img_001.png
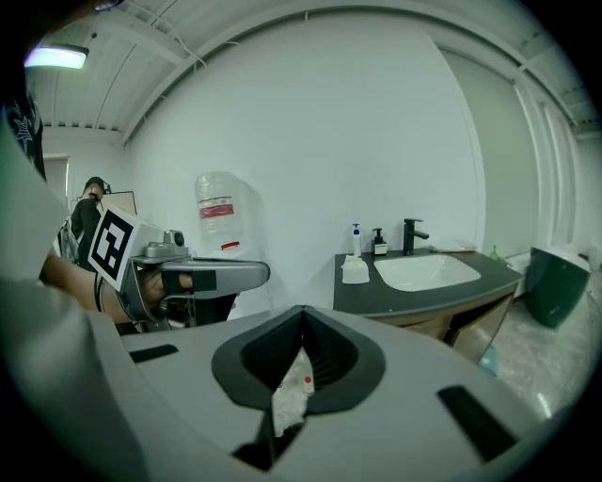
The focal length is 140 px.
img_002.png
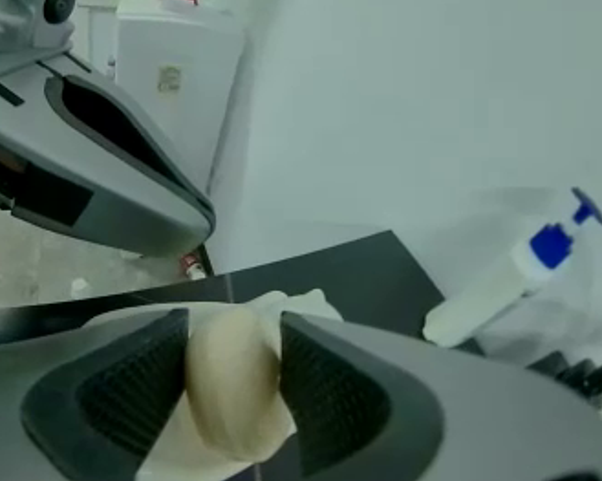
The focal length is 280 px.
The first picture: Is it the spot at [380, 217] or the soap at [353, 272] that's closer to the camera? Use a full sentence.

Depth-wise, of the spot at [380, 217] and the soap at [353, 272], the nearer is the soap at [353, 272].

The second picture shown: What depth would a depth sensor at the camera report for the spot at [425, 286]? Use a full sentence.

The image puts the spot at [425, 286] at a depth of 31 centimetres.

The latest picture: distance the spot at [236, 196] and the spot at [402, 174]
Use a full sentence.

The real-world distance between the spot at [236, 196] and the spot at [402, 174] is approximately 45 centimetres.

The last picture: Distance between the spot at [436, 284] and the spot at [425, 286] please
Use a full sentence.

The spot at [425, 286] lies at a distance from the spot at [436, 284] of about 3 centimetres.

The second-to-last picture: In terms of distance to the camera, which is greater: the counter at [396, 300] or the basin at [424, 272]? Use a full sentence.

Checking the counter at [396, 300] against the basin at [424, 272], the farther from the camera turns out to be the basin.

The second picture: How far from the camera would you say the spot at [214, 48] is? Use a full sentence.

The spot at [214, 48] is at a depth of 49 centimetres.

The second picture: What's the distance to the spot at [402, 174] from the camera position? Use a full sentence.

From where the picture was taken, the spot at [402, 174] is about 33 centimetres away.

